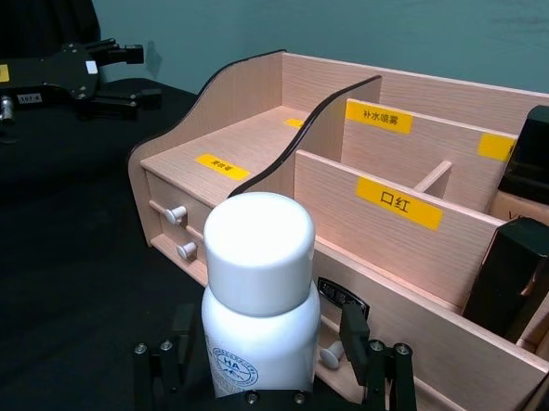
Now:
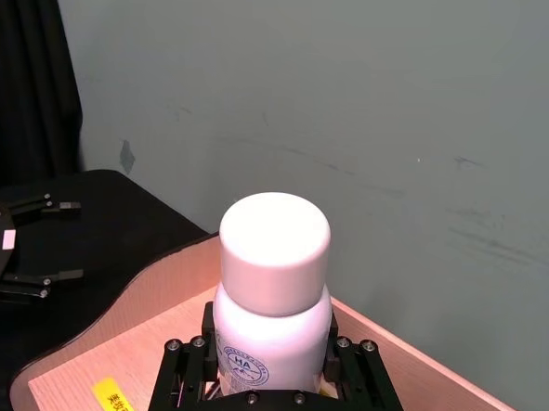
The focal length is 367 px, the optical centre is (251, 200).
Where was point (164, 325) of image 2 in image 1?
[240, 128]
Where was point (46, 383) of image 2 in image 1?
[156, 160]
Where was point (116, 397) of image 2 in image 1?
[217, 162]
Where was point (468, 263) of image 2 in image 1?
[508, 51]
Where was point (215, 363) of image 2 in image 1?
on the gripper
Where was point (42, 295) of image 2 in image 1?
[132, 105]
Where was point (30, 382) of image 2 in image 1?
[142, 161]
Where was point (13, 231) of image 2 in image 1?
[93, 61]
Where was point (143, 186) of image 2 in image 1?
[172, 85]
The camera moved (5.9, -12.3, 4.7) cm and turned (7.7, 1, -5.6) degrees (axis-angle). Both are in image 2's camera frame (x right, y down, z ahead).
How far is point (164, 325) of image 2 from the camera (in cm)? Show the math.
In image 1: (240, 128)
Lens distortion: small
With the camera's turn undone = (240, 128) rotated by (-7.7, -1, 5.6) degrees = (238, 177)
Disparity in y = 177 - 325 = -148 px
Pixels from centre = 177 - 200 = -23 px
Depth = (focal length * move down - pixels from centre * move ahead) / disparity = (367 * (-12.3) - (-23) * 4.7) / (-148) = (-4514.1 - (-108.1)) / (-148) = -4406 / (-148) = 29.8 cm
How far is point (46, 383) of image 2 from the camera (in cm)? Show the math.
In image 1: (156, 160)
Lens distortion: small
With the camera's turn undone = (156, 160) rotated by (-7.7, -1, 5.6) degrees = (152, 200)
Disparity in y = 200 - 383 = -183 px
Pixels from centre = 200 - 200 = 0 px
Depth = (focal length * move down - pixels from centre * move ahead) / disparity = (367 * (-12.3) - 0 * 4.7) / (-183) = (-4514.1 - 0) / (-183) = -4514.1 / (-183) = 24.7 cm
